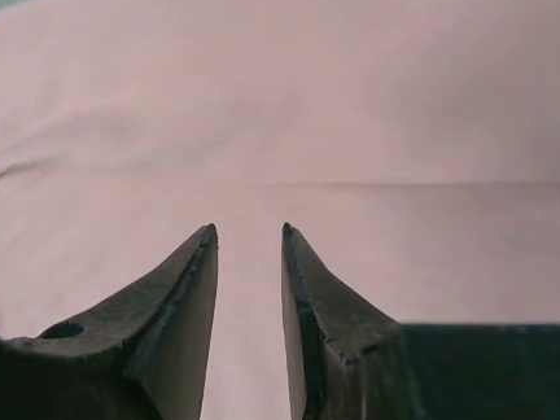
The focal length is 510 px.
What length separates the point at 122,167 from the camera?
0.273 m

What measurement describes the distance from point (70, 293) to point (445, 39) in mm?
262

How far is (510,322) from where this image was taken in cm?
21.8

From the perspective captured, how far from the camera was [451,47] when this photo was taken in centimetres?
19.1

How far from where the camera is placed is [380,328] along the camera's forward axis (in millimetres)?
76

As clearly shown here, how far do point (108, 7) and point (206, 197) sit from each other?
0.360ft

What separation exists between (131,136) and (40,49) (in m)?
0.076

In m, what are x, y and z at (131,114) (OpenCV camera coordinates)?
(-0.077, -0.050, 0.260)

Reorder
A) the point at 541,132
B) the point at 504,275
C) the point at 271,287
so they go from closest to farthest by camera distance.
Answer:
the point at 541,132 < the point at 504,275 < the point at 271,287

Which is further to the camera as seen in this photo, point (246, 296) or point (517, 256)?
point (246, 296)

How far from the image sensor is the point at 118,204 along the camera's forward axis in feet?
0.924

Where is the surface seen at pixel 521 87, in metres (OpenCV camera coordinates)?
(0.090, -0.046, 0.188)

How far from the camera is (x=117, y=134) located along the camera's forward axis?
0.267m

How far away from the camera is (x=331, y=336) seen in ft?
0.243

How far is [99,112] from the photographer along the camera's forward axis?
0.878 ft

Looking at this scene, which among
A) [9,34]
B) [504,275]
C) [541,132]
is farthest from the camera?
[9,34]

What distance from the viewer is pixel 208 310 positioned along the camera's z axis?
13.7 centimetres

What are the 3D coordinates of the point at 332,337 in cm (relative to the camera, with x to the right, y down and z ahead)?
(0.7, 1.8, 7.3)

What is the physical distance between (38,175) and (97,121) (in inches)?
2.47

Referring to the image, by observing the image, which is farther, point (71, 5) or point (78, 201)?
point (78, 201)

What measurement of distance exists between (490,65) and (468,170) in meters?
0.042

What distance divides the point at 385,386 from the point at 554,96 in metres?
0.183

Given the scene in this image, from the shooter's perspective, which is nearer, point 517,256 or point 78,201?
point 517,256
